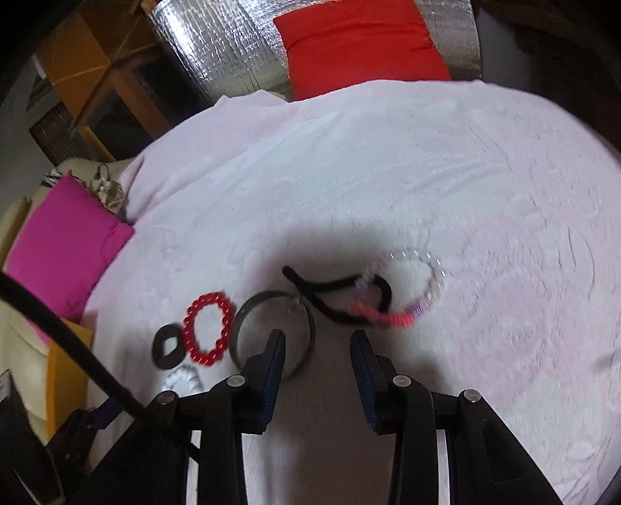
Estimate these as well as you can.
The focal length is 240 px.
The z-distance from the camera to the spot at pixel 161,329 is 19.1 centimetres.
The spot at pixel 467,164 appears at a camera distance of 16.3 centimetres.
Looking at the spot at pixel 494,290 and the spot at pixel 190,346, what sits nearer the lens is the spot at pixel 494,290.
